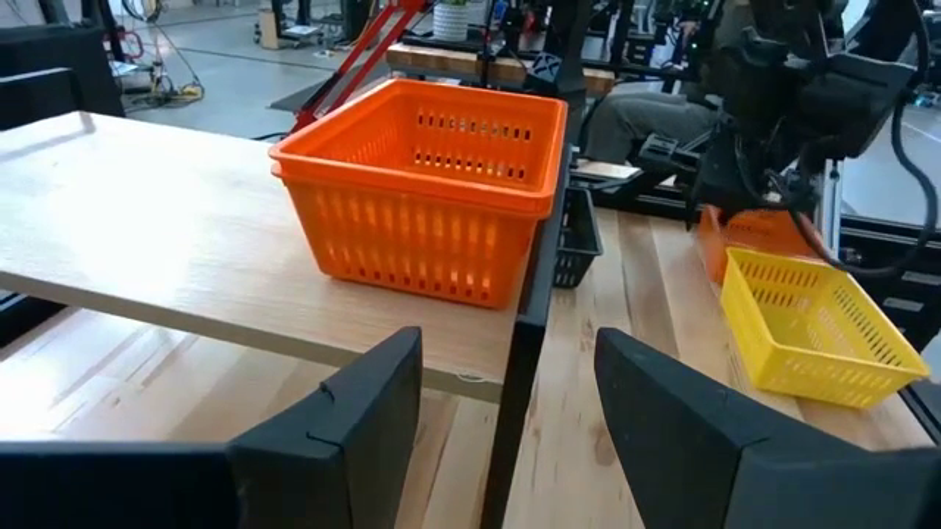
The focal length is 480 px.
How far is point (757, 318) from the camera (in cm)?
39.1
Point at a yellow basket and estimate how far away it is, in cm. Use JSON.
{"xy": [850, 343], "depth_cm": 42.5}
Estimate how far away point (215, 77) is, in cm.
392.4
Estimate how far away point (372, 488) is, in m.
0.068
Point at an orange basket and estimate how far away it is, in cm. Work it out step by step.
Pixel: (422, 234)
Edges: (272, 167), (550, 207)
Size in pixels = sqrt((550 - 272)^2 + (207 - 167)^2) = 281 px
Physical size: about 11.4 cm
Depth = focal length * physical size / size in pixels = 480 * 11.4 / 281 = 19.5 cm
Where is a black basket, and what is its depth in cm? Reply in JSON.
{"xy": [585, 237], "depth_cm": 51.9}
